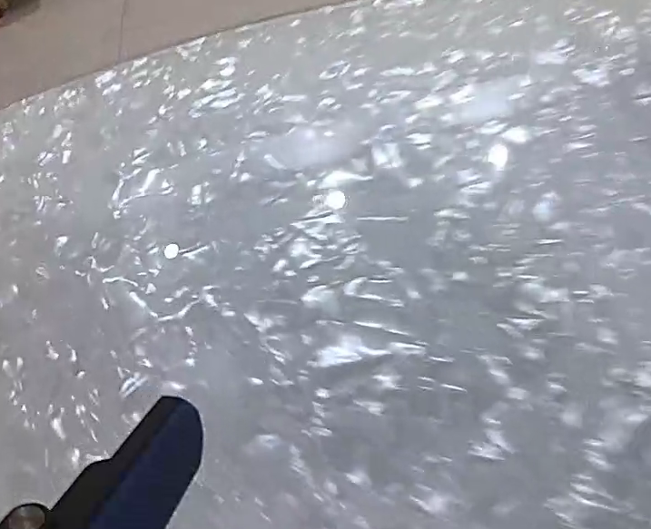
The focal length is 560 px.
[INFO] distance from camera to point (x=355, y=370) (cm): 23
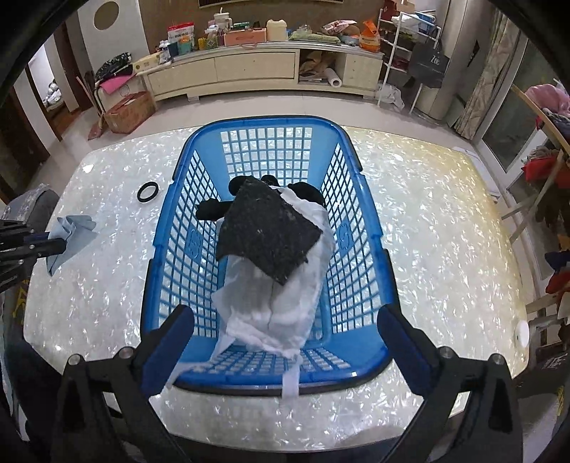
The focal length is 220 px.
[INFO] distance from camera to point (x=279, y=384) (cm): 11
